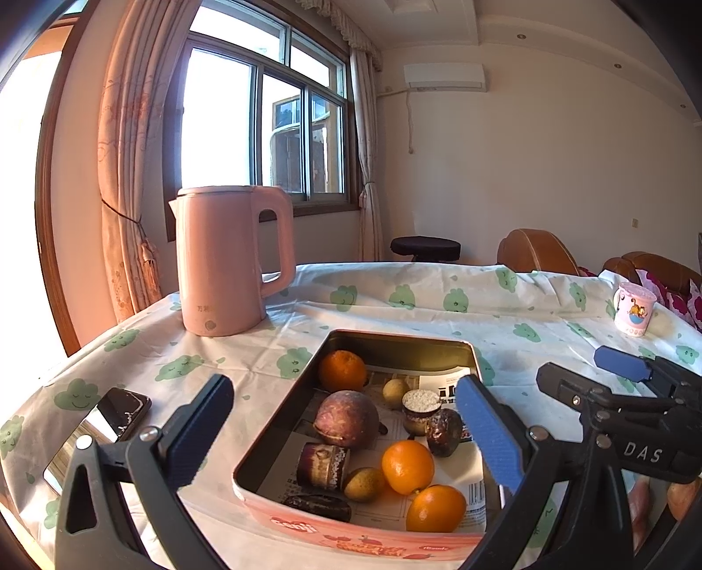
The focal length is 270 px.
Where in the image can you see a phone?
[118,411]

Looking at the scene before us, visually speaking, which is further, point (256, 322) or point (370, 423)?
point (256, 322)

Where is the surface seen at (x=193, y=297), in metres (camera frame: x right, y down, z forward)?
(-0.216, -0.004, 0.344)

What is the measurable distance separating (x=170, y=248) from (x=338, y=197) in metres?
1.591

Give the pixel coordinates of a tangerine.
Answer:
[342, 370]

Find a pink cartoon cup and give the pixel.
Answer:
[633,309]

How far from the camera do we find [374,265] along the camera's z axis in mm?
482

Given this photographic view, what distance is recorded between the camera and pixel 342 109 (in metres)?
1.969

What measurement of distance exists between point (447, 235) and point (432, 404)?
2.520m

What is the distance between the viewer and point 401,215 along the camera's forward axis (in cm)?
255.8

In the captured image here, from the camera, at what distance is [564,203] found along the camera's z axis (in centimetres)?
175.0

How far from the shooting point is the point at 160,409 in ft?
0.695

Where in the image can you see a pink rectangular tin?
[351,532]

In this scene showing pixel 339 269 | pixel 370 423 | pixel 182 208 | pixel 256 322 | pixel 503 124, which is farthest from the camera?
pixel 503 124

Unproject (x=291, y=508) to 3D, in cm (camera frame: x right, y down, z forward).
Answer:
(-2.5, 10.2, 10.1)

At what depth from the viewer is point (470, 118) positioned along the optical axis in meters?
1.897

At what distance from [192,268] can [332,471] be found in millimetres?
316

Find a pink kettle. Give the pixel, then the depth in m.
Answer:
[228, 263], 0.349 m

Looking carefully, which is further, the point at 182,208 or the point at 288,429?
the point at 182,208

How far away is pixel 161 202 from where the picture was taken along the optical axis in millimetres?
821

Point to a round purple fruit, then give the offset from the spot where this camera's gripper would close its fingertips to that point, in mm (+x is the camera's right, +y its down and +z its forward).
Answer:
(346, 419), offset (2, 46, 39)

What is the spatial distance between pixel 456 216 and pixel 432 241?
44.3cm

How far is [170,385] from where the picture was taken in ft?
0.819
